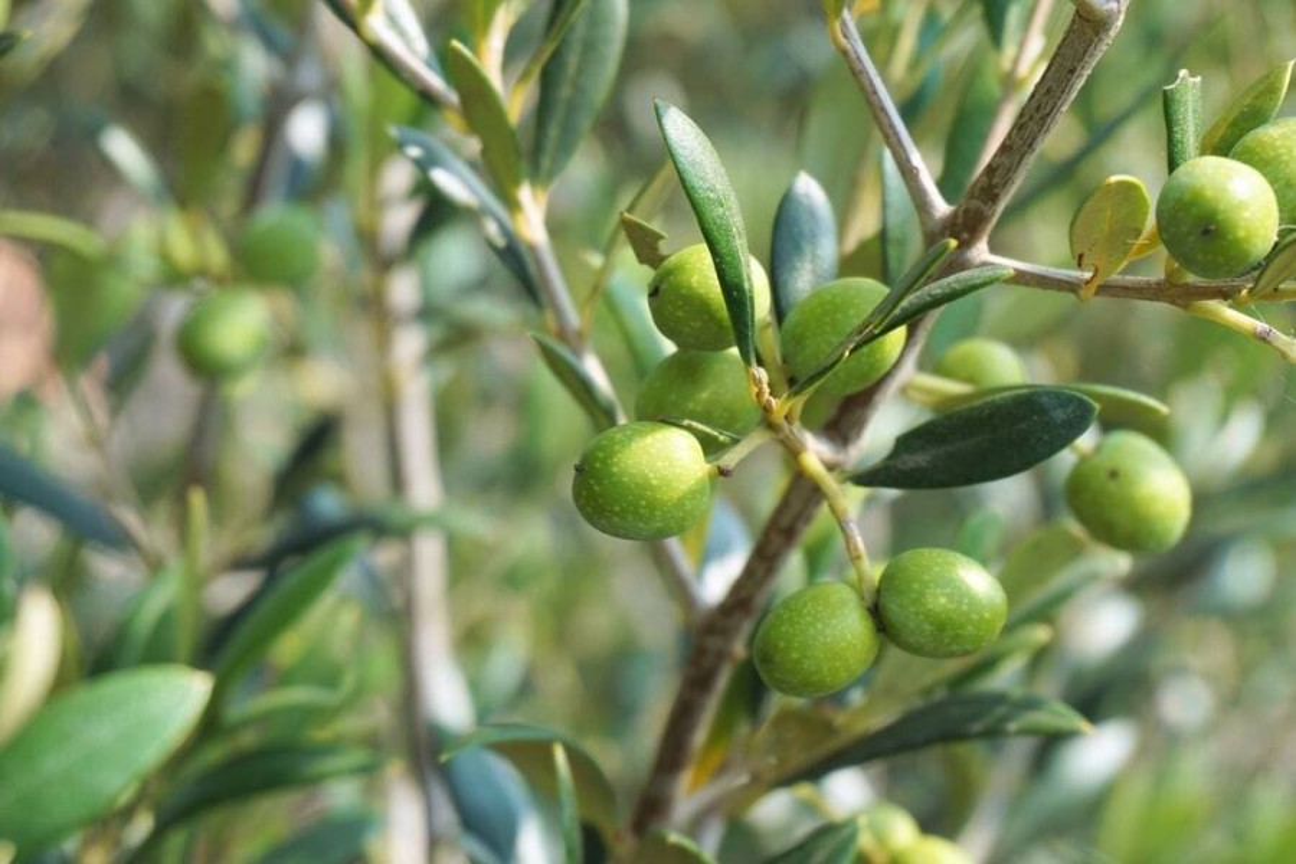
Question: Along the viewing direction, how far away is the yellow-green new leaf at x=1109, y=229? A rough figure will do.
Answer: 275 millimeters

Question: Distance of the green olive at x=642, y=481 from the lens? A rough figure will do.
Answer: 270 millimeters

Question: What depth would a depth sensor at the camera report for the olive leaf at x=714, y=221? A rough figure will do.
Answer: 264 millimeters

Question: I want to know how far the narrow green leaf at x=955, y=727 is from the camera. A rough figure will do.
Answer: 329 millimeters

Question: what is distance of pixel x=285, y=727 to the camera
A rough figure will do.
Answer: 399 millimeters

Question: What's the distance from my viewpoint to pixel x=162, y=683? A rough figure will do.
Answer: 304 millimeters

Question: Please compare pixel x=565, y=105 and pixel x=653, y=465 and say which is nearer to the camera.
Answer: Pixel x=653, y=465

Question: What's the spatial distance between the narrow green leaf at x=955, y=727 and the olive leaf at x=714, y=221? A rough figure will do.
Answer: 109 millimeters

